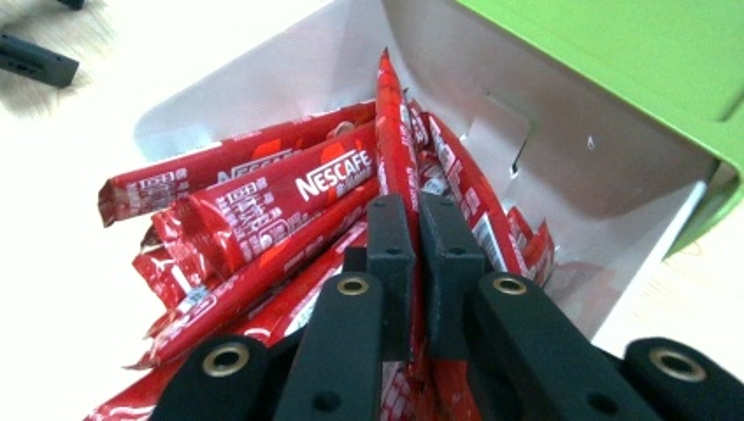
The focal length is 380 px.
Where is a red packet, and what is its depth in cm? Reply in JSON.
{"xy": [241, 290], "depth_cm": 11.7}
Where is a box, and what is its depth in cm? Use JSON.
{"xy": [600, 171], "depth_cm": 15.3}
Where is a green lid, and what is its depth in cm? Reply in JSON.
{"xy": [657, 49], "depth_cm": 11.9}
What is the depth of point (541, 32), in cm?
11.5
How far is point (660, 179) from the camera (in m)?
0.126
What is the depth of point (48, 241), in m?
0.216
